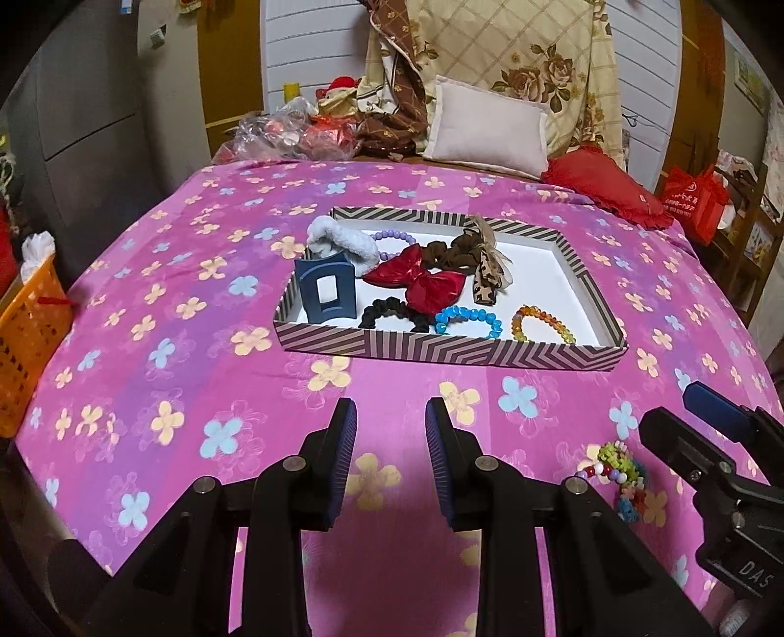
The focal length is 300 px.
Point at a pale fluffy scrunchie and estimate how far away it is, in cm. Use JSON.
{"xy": [328, 237], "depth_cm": 30.5}
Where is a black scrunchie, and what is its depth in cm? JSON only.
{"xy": [393, 306], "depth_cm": 28.3}
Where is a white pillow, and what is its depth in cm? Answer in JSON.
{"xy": [480, 129], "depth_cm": 76.9}
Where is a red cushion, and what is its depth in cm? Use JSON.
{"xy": [586, 171], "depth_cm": 64.4}
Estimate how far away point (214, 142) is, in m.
1.032
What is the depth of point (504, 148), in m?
0.762
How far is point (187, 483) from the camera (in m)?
0.169
